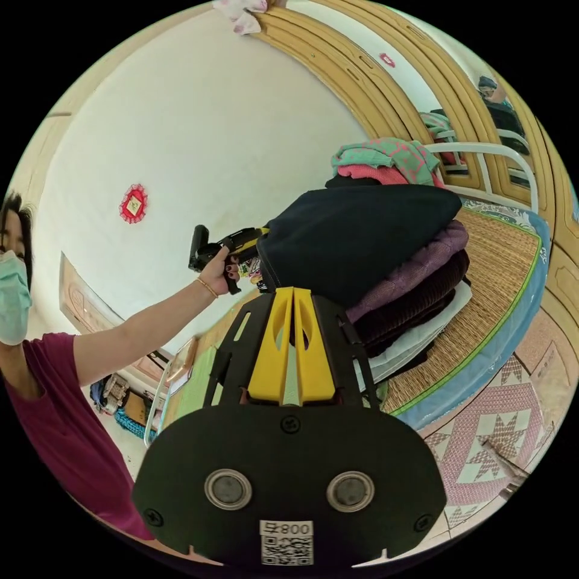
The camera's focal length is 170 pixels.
Let me know whether point [394, 357] is farther from the camera than 0.5 metres. (Y/N)
N
Say how much deeper point [193, 347] sits than point [178, 397]. Answer in a sentence.
Point [193, 347] is 0.421 metres farther back.
Find the distance between point [247, 185] and the camera. Answer in a sentence.
The camera is 1.164 metres from point [247, 185].
